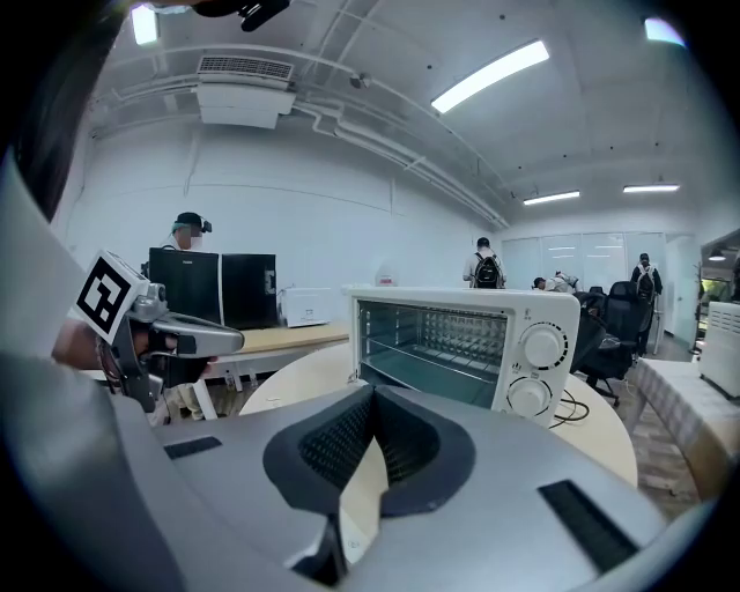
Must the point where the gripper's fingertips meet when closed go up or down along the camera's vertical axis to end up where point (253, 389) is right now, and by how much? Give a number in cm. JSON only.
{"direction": "down", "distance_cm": 98.8}

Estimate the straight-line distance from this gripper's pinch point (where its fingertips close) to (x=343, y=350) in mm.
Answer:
704

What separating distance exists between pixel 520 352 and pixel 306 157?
2.899 meters

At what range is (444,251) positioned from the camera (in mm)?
3514

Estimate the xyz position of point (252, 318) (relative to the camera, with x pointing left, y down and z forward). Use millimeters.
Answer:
(858, 153, 1082)

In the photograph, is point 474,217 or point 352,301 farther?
point 474,217

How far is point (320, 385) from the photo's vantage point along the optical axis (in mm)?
485

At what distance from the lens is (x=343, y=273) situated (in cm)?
234.5

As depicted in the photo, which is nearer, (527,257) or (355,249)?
(355,249)

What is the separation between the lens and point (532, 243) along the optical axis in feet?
13.167

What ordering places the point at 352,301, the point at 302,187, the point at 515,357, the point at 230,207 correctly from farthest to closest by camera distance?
the point at 302,187
the point at 230,207
the point at 352,301
the point at 515,357

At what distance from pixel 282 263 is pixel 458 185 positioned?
3371 mm

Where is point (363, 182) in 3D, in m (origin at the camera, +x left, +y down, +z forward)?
(0.182, -1.781, 2.448)

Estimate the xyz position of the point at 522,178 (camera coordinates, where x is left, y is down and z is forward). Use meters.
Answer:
(-3.962, -3.196, 3.378)

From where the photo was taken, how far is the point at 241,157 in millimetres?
1522

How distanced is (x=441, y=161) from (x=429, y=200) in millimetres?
928

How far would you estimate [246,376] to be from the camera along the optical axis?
174.6 cm

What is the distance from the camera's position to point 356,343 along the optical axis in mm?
444

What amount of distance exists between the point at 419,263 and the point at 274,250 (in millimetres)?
2320

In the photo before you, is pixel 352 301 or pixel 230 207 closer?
pixel 352 301

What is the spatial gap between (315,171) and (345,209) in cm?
68.8

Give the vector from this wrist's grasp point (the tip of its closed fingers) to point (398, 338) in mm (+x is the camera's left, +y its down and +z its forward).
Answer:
(-77, 74, 423)

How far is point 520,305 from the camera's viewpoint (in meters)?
0.159

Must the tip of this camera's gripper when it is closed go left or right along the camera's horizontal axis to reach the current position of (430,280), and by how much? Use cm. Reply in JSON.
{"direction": "right", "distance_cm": 106.4}

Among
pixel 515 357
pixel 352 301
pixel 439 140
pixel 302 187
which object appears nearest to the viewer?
pixel 515 357

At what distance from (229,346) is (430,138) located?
410.8cm

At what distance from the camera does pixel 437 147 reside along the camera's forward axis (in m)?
2.831
